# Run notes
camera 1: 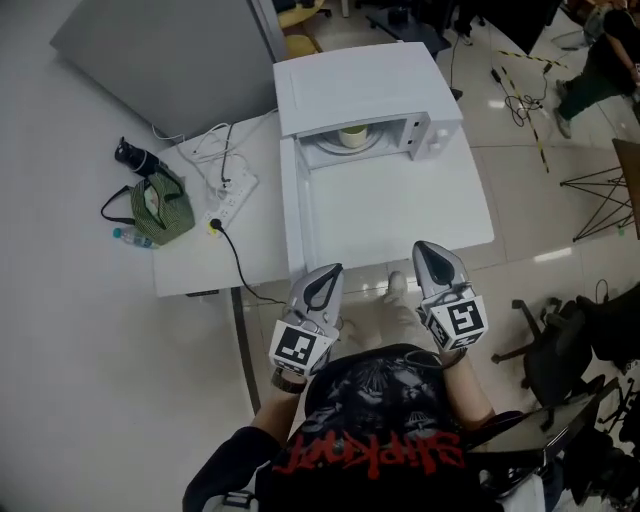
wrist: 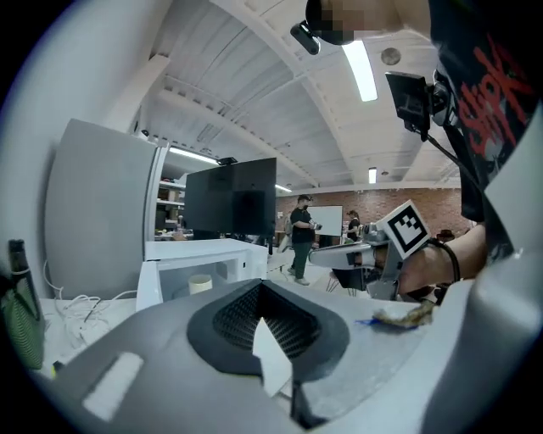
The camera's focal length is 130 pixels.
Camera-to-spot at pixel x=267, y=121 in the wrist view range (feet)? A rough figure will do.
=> 7
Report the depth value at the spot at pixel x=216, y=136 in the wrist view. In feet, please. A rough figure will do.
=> 7
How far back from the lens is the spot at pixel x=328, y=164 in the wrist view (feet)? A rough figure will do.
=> 11
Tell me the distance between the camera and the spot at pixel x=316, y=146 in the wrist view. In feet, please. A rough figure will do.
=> 9
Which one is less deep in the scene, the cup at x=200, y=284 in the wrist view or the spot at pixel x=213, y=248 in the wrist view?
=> cup at x=200, y=284 in the wrist view
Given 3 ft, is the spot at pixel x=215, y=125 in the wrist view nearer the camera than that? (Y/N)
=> N.
